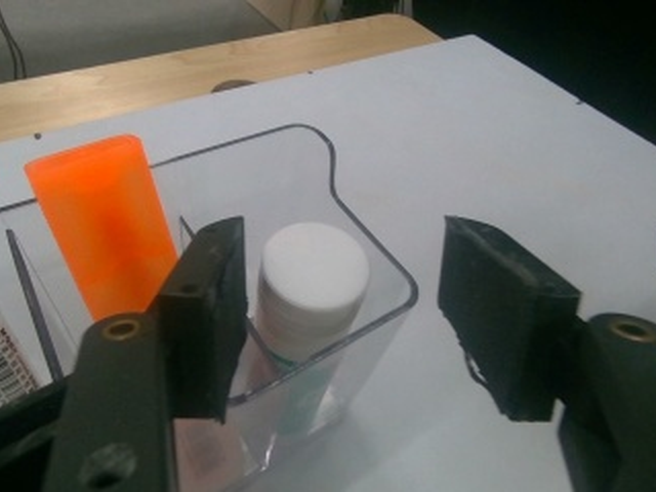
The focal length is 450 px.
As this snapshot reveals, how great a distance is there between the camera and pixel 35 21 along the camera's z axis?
1.601 m

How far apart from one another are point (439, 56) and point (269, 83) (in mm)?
169

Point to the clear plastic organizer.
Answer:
(378, 269)

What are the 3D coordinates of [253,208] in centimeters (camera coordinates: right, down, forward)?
(-2.5, -1.3, 14.6)

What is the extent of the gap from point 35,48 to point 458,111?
1.693 m

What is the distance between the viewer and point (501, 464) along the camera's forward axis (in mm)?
180

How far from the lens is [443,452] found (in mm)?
179

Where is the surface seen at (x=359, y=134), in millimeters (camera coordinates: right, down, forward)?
(21, -78, 311)

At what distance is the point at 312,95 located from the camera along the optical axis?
0.333 metres

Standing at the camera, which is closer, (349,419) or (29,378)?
(29,378)

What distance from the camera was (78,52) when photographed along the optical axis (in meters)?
1.501

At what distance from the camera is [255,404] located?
9.6 cm

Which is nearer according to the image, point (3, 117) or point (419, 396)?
point (419, 396)

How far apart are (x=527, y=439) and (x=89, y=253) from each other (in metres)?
0.182

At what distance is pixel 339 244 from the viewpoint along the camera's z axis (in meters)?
0.108

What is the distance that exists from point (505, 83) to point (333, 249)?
13.95 inches

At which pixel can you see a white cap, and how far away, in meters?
[312, 279], 0.099 meters

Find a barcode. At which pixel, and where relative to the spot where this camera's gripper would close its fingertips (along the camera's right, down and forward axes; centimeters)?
[1,367], offset (-7.5, 2.5, -1.9)

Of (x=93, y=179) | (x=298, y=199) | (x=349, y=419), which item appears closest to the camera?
(x=93, y=179)

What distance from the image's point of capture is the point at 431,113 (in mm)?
344
